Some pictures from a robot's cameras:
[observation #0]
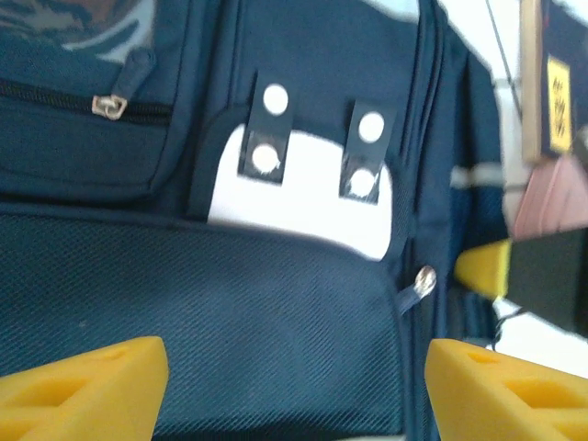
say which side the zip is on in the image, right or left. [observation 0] left
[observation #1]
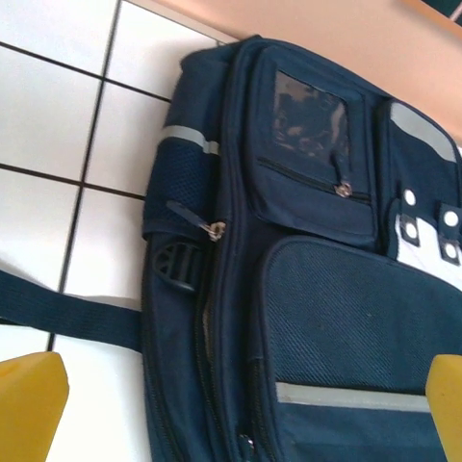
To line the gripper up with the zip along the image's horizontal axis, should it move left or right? right
